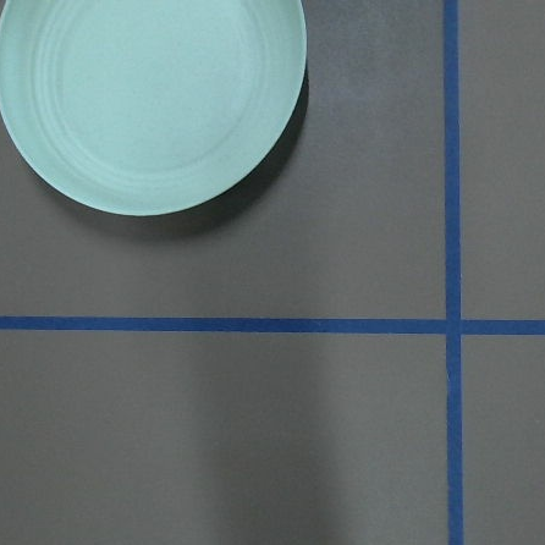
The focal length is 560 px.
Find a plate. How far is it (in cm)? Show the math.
Position in the image: (141, 104)
Opposite edges: (0, 107), (293, 107)
Apparent size = 293 − 0 = 293 px
True size ≈ 21.5 cm
Depth = focal length × true size ÷ apparent size = 560 × 21.5 ÷ 293 = 41.1 cm
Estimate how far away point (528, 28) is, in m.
0.389
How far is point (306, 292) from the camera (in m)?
0.405
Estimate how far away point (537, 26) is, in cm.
38.8
